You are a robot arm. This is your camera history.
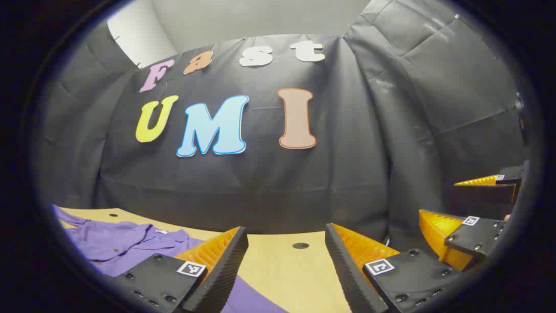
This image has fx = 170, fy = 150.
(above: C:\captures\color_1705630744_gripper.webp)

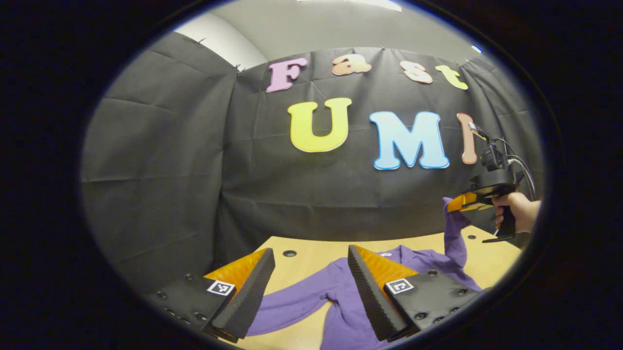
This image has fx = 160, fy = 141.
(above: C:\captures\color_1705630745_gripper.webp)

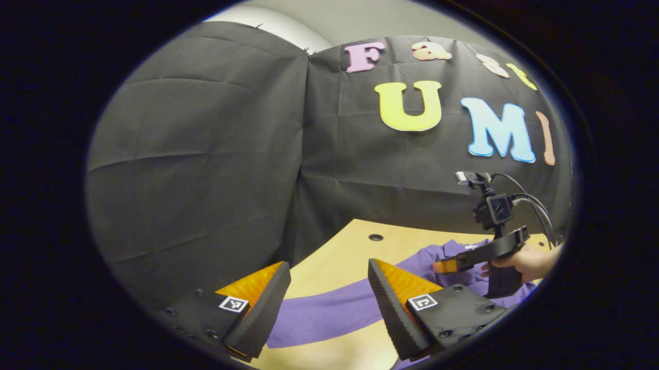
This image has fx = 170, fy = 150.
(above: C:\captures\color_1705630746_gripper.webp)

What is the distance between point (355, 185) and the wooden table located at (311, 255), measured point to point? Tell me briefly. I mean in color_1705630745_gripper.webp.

The distance is about 420 mm.

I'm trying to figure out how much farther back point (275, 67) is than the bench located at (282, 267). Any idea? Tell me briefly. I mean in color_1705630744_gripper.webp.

It's 471 mm farther away.

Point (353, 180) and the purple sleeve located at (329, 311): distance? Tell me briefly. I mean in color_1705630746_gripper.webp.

Approximately 738 mm.

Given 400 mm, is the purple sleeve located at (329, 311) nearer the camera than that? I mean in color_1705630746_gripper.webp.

Yes.

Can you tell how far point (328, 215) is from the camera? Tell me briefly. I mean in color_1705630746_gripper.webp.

Somewhere near 1038 mm.

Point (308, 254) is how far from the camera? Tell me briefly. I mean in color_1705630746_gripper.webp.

It's about 1189 mm away.

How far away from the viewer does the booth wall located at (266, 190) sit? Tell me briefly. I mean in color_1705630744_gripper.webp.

Looks like 676 mm.

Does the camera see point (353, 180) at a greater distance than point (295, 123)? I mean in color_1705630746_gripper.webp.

No.

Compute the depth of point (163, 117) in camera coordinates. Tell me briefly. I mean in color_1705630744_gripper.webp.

Roughly 830 mm from the viewpoint.

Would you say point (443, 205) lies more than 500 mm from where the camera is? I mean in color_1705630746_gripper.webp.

Yes.

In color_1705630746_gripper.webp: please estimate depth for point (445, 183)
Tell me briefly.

About 609 mm from the camera.

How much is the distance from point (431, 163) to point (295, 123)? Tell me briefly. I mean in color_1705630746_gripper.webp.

I'd say 889 mm.

